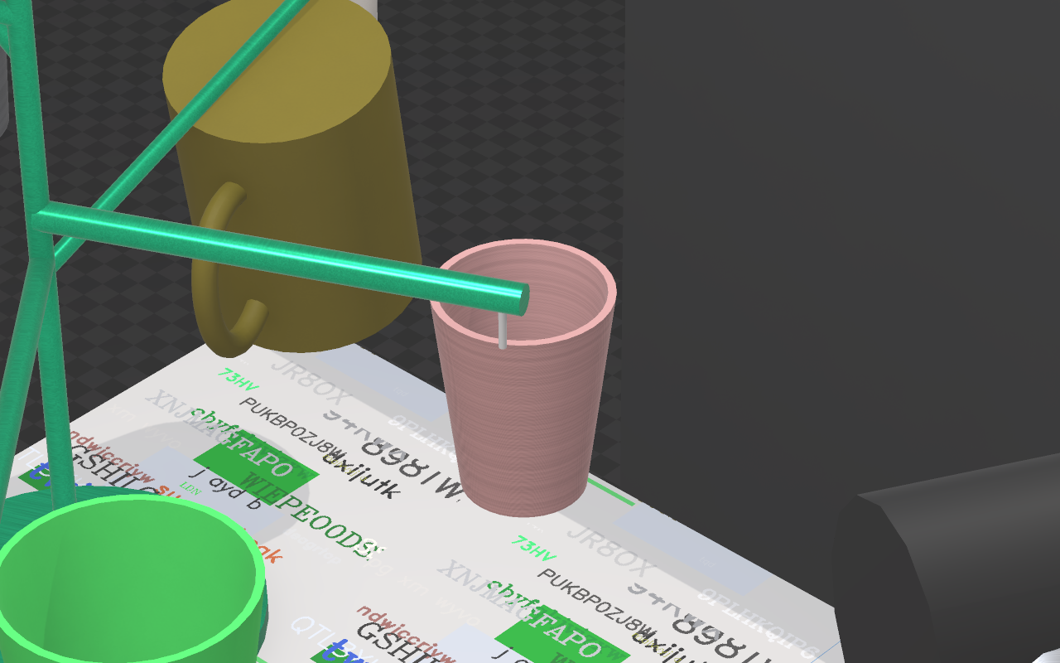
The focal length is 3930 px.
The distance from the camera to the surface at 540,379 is 1.36 meters.
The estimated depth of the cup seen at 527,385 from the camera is 1.36 meters.
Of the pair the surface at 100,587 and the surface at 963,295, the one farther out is the surface at 963,295.
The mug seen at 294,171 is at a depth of 1.44 meters.
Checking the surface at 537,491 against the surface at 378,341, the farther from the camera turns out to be the surface at 378,341.
